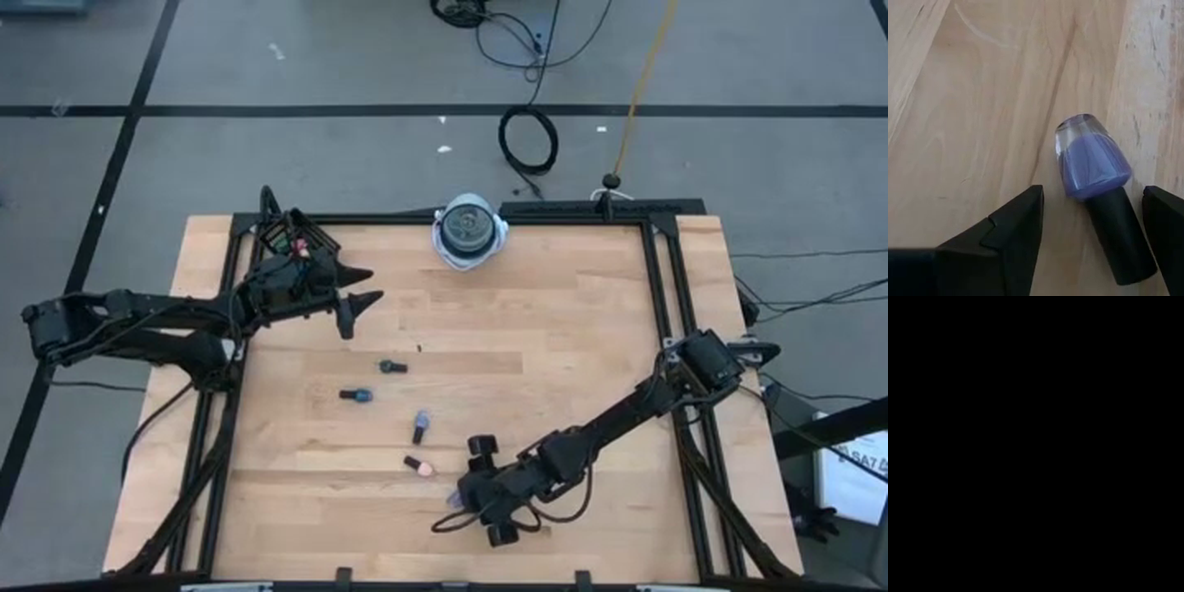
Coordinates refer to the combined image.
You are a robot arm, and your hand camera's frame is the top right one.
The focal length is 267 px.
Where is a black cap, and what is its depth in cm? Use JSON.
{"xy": [1120, 239], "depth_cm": 9.2}
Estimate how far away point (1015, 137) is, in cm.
11.9
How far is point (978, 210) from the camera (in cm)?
11.0
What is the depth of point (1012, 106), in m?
0.12
